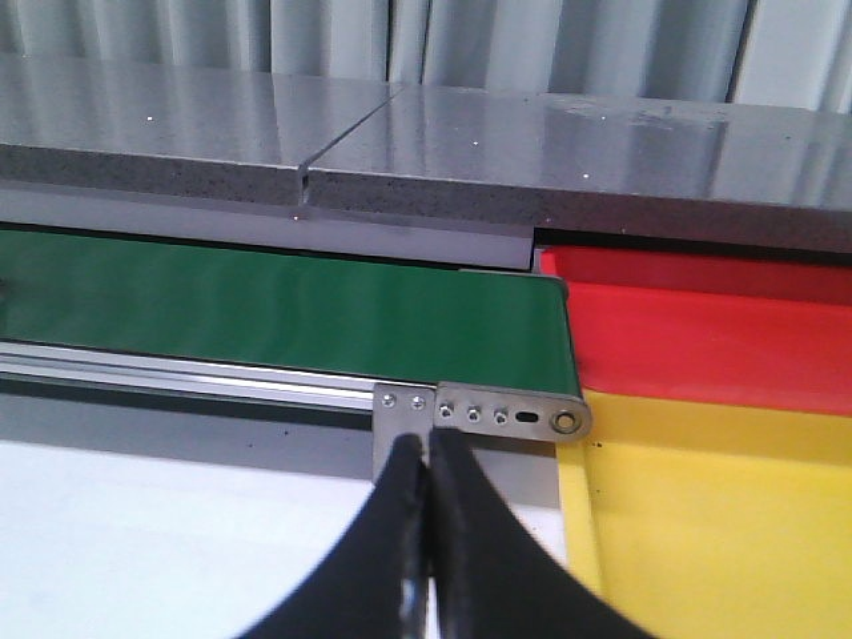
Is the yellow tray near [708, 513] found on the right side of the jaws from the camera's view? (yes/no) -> Yes
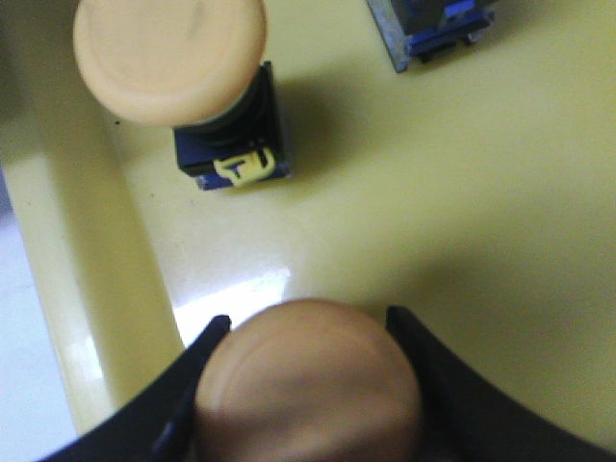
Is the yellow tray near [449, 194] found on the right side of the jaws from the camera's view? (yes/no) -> Yes
